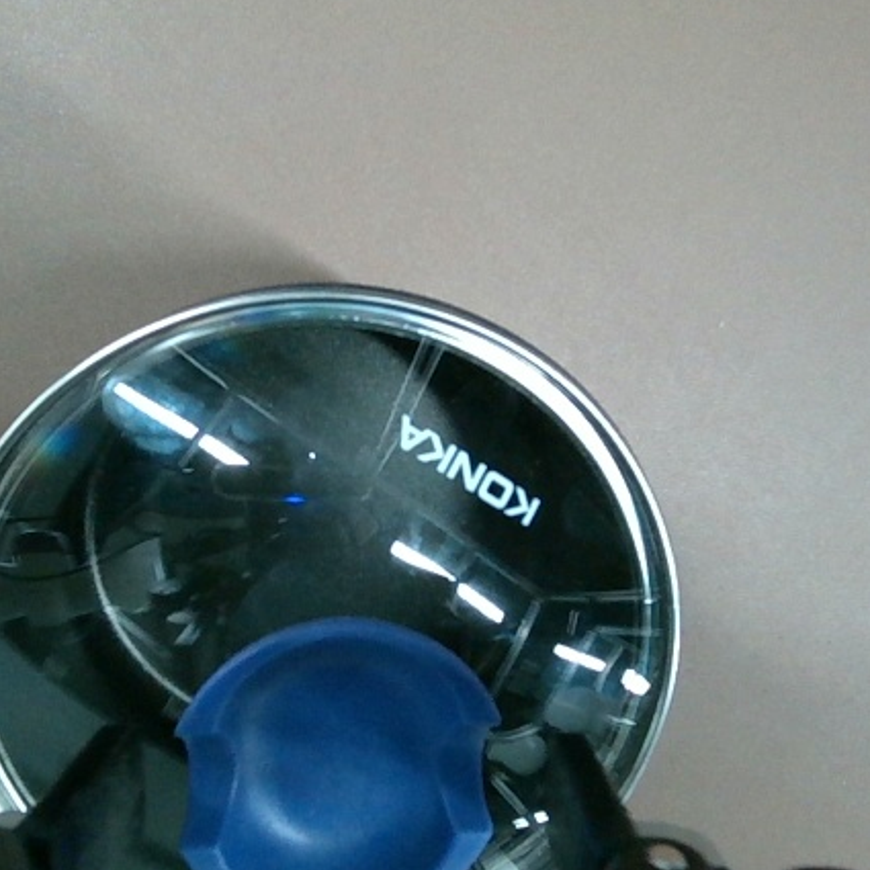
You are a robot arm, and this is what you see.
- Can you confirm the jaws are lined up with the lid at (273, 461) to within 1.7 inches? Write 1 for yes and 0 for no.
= 0
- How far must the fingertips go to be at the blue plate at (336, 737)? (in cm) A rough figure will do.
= 3
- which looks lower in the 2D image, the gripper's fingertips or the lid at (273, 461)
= the gripper's fingertips
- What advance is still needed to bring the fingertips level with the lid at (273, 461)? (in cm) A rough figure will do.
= 6
